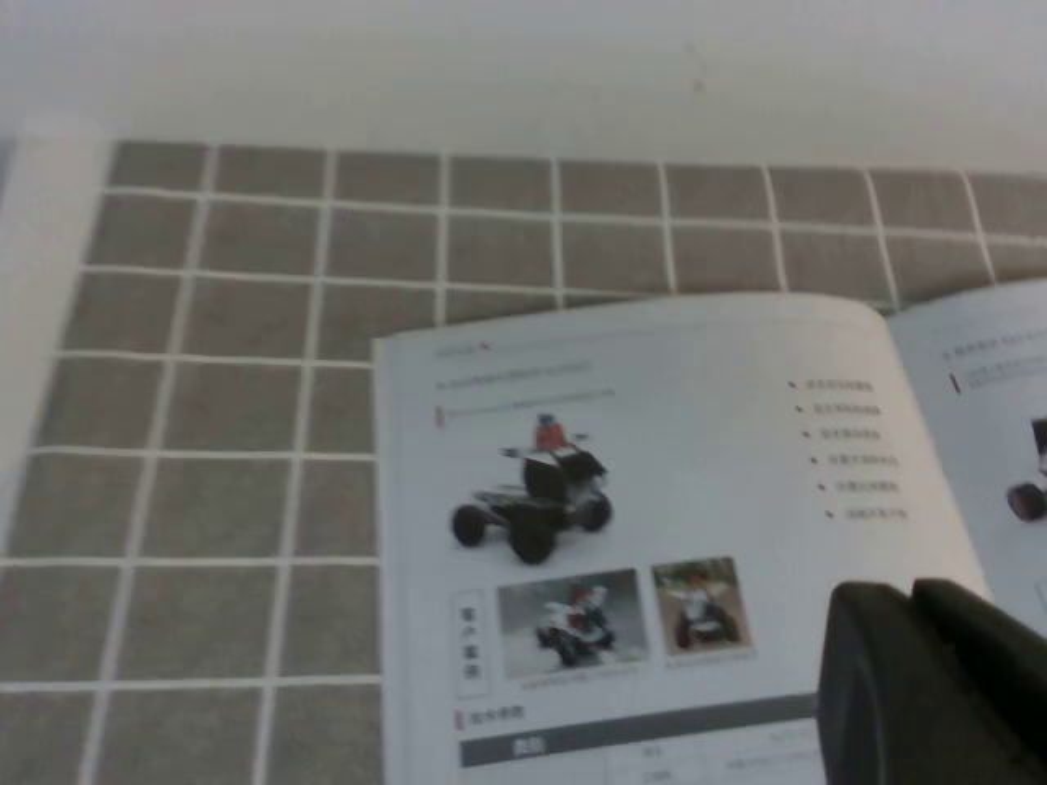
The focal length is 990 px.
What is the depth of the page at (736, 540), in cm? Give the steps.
Physical span ≈ 22.4 cm
Endpoints: (381, 548), (965, 535)
Span in pixels = √((965 - 381)² + (548 - 535)²) = 584 px
Distance = focal length × physical span / span in pixels = 990 × 22.4 / 584 = 38.0 cm
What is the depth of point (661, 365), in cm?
41.0
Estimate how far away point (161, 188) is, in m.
0.433
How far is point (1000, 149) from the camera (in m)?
0.460
